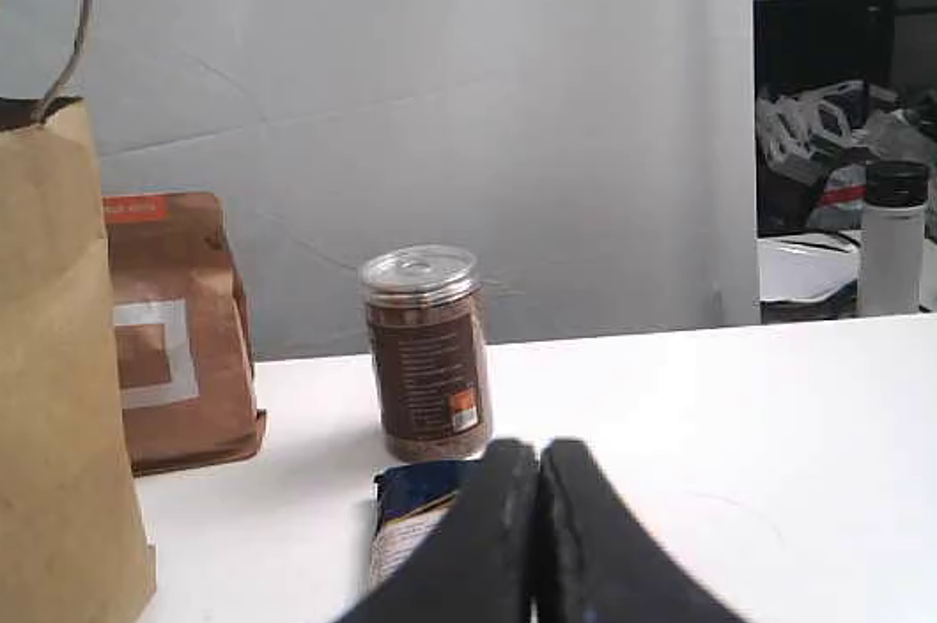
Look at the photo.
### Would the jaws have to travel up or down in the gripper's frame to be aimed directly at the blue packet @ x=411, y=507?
down

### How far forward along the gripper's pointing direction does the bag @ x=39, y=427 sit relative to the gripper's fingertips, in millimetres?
188

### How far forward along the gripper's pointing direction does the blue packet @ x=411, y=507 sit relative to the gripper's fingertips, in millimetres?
313

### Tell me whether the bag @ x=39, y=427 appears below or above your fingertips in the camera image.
above

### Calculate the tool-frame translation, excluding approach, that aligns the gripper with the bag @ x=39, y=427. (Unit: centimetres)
left 17.7, down 8.2

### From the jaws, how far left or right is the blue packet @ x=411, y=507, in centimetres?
left 6.0

